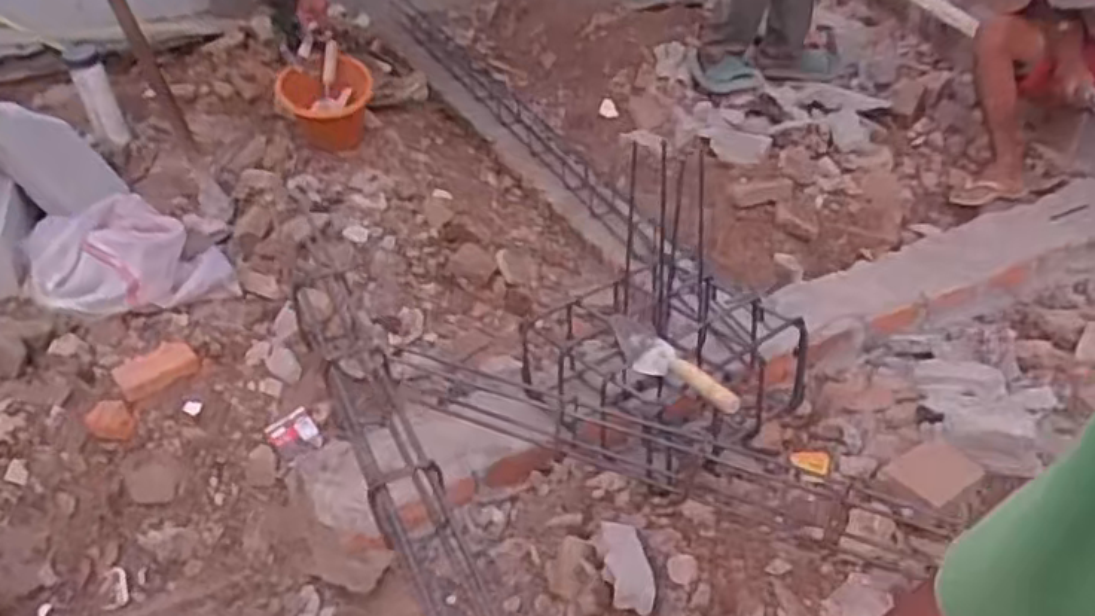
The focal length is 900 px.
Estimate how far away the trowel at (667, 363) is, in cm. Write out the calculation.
Opposite edges: (611, 318), (732, 414)
Physical size ≈ 26.2 cm
Size in pixels = √((732 - 611)² + (414 - 318)²) = 154 px
Distance from the camera = focal length · physical size / size in pixels = 900 · 26.2 / 154 = 153.1 cm
